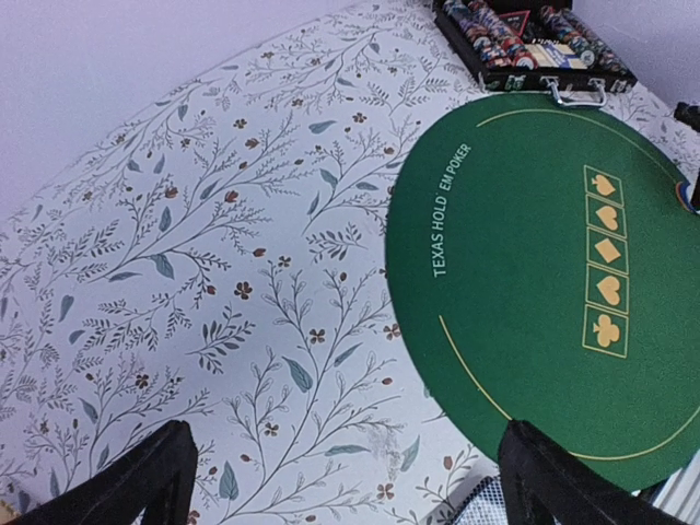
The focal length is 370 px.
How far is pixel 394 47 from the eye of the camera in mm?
476

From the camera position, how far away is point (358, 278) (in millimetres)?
326

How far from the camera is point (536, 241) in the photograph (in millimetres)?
336

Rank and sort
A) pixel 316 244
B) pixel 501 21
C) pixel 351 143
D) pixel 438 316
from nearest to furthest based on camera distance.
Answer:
pixel 438 316 → pixel 316 244 → pixel 351 143 → pixel 501 21

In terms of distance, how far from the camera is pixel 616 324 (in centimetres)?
29.5

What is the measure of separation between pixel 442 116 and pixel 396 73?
95 mm

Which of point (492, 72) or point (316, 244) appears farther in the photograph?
point (492, 72)

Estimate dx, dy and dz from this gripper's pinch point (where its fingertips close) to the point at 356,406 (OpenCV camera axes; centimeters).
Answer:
(0.7, 6.6, 18.6)

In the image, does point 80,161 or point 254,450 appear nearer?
point 254,450

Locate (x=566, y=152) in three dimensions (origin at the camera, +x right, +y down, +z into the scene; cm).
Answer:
(26.5, -12.7, 38.6)

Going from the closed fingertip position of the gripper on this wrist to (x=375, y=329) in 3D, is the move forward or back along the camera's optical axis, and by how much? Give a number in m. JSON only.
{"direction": "forward", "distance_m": 0.213}

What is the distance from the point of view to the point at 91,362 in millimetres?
294

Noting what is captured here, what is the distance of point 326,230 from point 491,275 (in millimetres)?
159

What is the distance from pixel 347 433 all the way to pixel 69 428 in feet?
0.884

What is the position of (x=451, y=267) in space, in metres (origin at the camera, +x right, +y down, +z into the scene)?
(0.094, 0.009, 0.327)

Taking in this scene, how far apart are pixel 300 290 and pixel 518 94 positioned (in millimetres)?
381

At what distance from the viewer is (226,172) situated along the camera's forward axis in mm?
383

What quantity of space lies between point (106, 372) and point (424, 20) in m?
0.648

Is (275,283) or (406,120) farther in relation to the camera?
(406,120)

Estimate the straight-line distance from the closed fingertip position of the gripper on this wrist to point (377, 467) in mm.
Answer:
200

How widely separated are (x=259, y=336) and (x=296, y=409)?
7.0 cm

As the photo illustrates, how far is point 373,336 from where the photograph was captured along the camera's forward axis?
0.304 meters

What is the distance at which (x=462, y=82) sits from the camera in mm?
441

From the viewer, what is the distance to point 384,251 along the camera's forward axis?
338mm

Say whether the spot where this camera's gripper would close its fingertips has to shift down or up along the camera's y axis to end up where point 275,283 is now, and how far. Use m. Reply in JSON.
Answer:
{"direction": "up", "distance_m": 0.028}

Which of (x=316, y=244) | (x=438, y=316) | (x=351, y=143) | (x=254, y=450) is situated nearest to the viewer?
(x=254, y=450)

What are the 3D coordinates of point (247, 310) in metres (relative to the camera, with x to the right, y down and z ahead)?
(-0.086, 0.046, 0.316)
